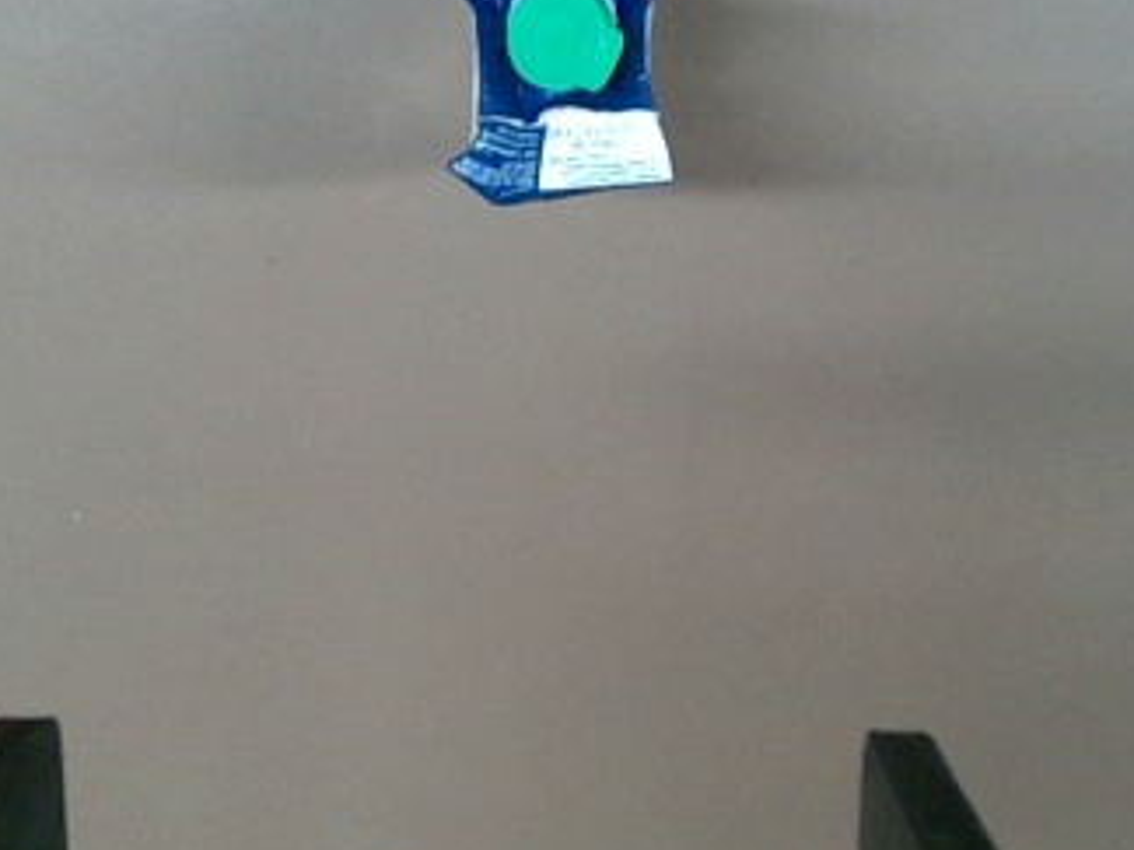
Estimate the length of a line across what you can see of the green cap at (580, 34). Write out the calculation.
True span ≈ 3.2 cm
Endpoints: (509, 34), (621, 34)
Span in the image = 621 - 509 = 112 px
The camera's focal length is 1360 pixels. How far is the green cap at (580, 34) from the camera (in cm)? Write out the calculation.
Depth = focal length × true span / span in the image = 1360 × 3.2 / 112 = 38.9 cm
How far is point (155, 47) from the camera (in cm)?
58.7
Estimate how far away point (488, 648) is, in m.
0.646
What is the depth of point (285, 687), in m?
0.650
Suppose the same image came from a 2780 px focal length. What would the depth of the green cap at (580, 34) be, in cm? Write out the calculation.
Depth = focal length × true span / span in the image = 2780 × 3.2 / 112 = 79.4 cm
